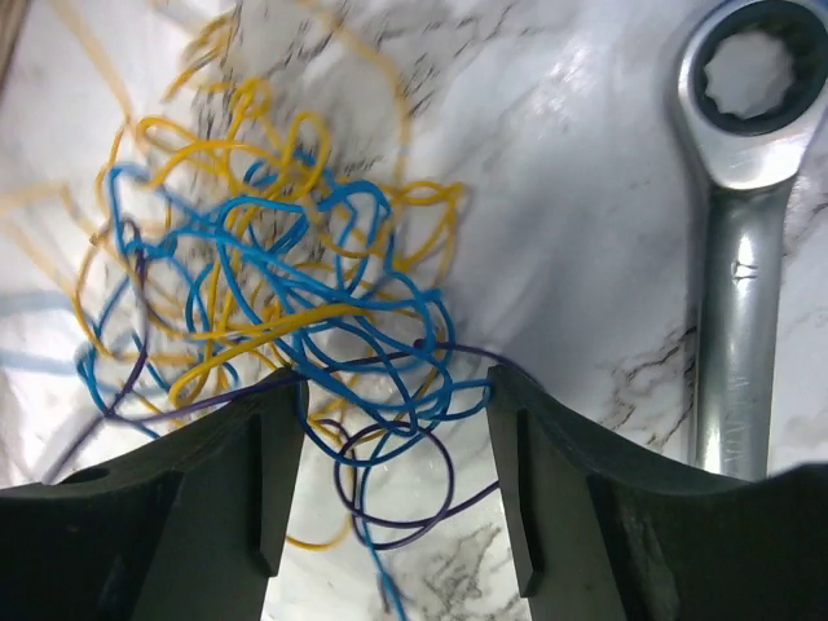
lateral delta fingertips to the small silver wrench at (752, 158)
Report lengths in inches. Right by 3.2 inches.
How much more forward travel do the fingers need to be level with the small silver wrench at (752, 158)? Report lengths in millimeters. 17 millimeters.
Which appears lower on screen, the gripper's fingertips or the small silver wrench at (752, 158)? The gripper's fingertips.
